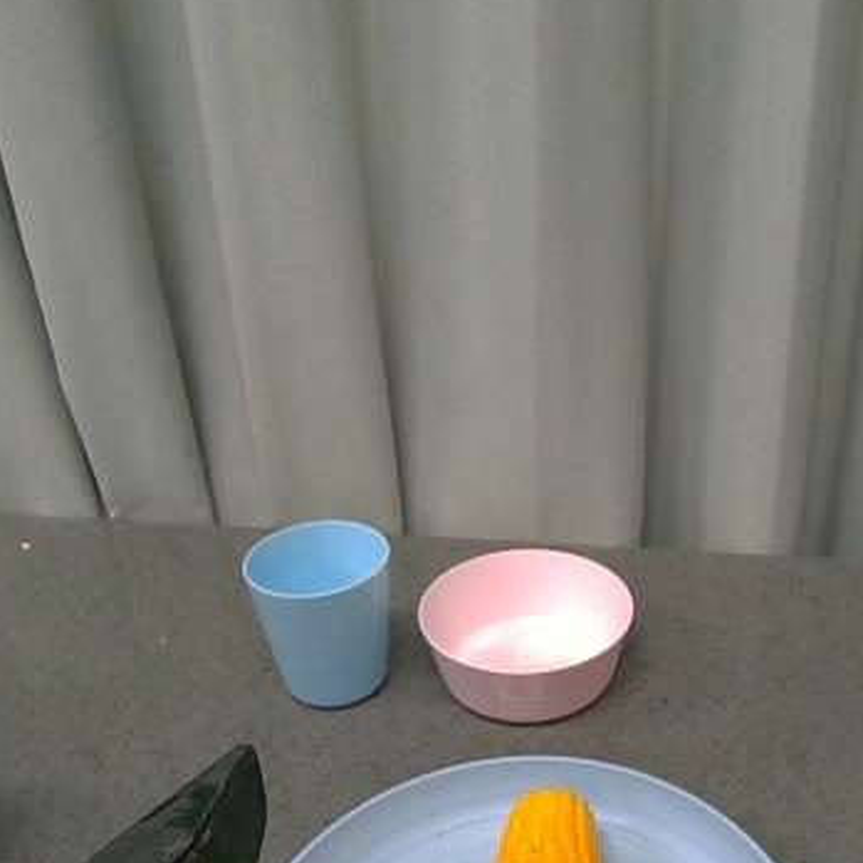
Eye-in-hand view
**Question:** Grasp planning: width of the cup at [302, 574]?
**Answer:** 3 inches

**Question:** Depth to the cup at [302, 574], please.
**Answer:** 22 inches

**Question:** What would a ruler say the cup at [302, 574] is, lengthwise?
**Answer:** 4 inches

